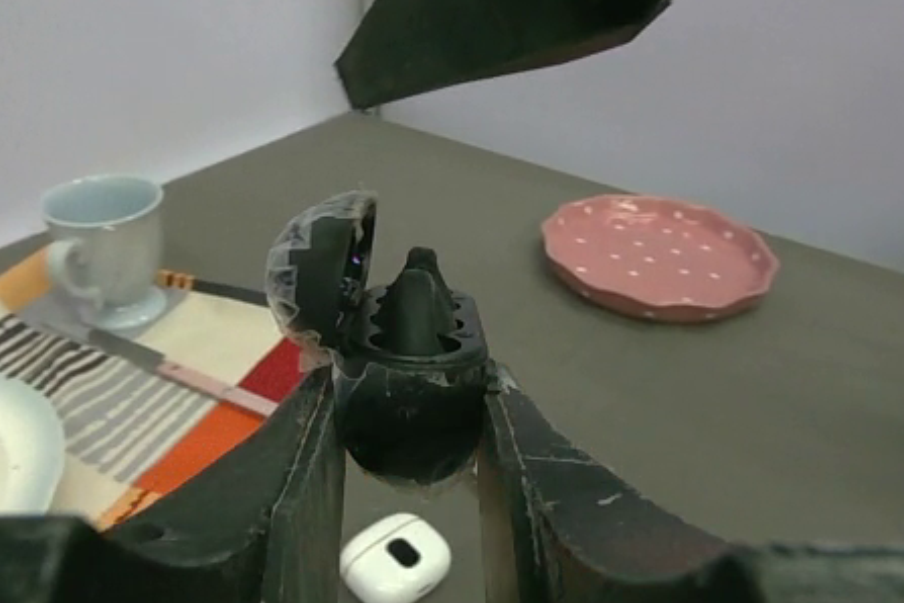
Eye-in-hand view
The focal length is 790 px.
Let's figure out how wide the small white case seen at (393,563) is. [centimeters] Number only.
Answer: 5.1
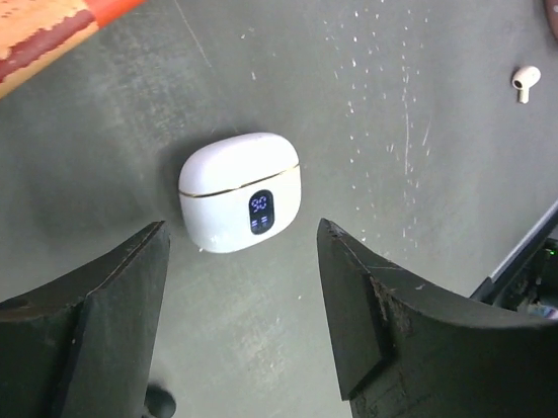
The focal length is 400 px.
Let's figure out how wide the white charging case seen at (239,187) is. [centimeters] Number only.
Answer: 5.2
